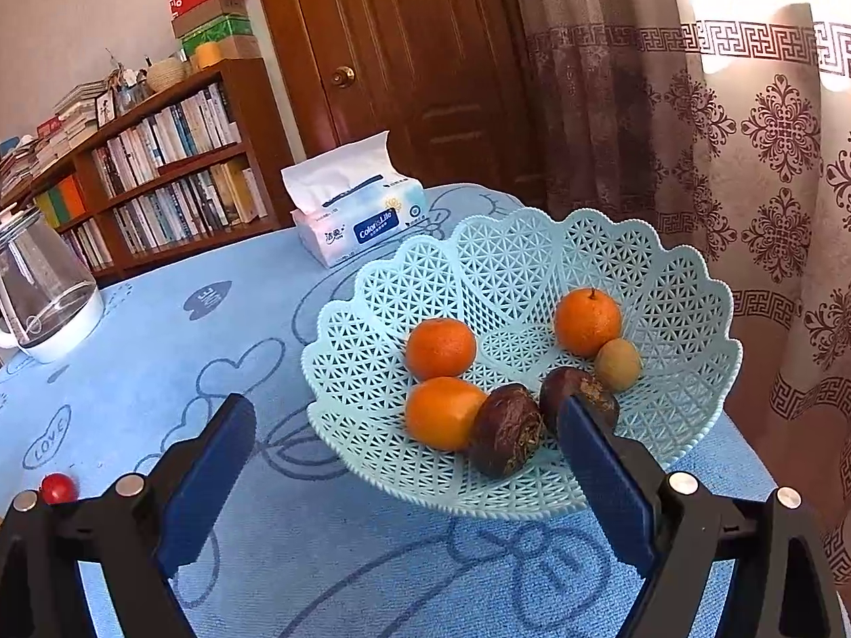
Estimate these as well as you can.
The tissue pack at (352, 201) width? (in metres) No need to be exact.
About 0.13 metres
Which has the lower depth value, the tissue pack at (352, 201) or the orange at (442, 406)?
The orange
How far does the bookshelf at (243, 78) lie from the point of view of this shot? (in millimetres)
About 1096 millimetres
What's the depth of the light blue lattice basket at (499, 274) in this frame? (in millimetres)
About 283 millimetres
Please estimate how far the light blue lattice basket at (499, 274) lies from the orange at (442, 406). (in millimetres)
About 127 millimetres
